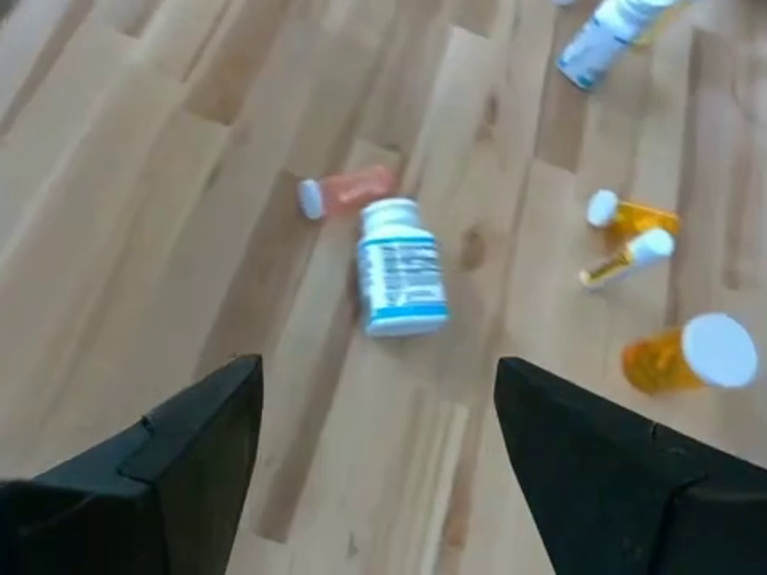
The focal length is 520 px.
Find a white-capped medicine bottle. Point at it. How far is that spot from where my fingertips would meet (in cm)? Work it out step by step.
Where the fingertips would meet: at (390, 382), depth ≈ 11.0 cm
White-capped medicine bottle: at (397, 248), depth ≈ 32.4 cm
Ahead = object depth - fingertip depth = 32.4 - 11.0 = 21.4 cm
Right of the fingertips ≈ 2.4 cm
Down from the fingertips ≈ -4.6 cm
Total distance = sqrt(ahead^2 + right^2 + down^2) = sqrt(21.4^2 + 2.4^2 + (-4.6)^2) = 22.0 cm
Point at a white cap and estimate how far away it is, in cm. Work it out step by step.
Pixel: (719, 353)
Opposite edges: (701, 314), (738, 387)
Apparent size = sqrt((738 - 701)^2 + (387 - 314)^2) = 82 px
Actual size ≈ 4.6 cm
Distance from the camera = focal length * actual size / apparent size = 520 * 4.6 / 82 = 29.2 cm
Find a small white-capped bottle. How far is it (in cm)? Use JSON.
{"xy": [649, 248], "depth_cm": 31.9}
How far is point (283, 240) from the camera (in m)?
0.354
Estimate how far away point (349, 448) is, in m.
0.318
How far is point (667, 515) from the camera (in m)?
0.060
